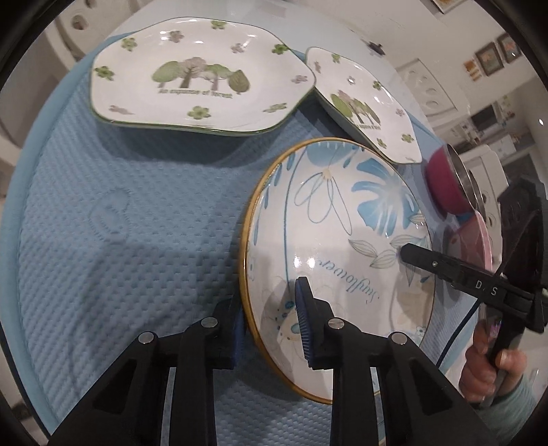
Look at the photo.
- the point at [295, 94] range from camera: 137 millimeters
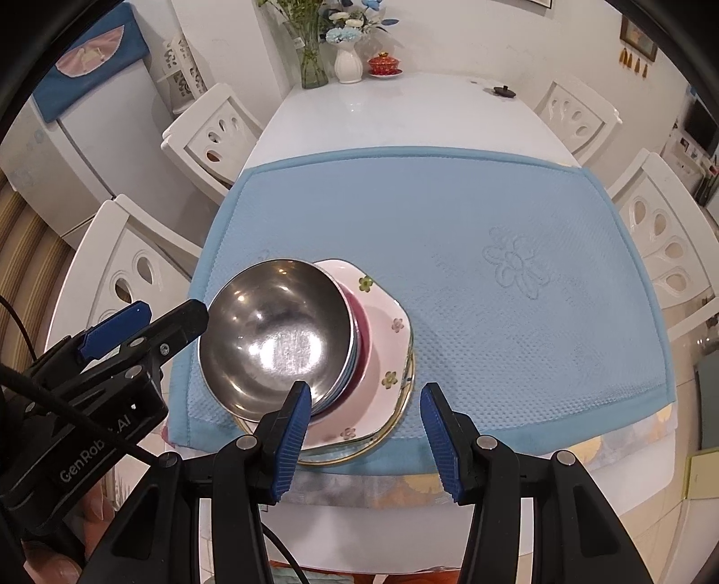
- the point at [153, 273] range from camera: 386 millimeters
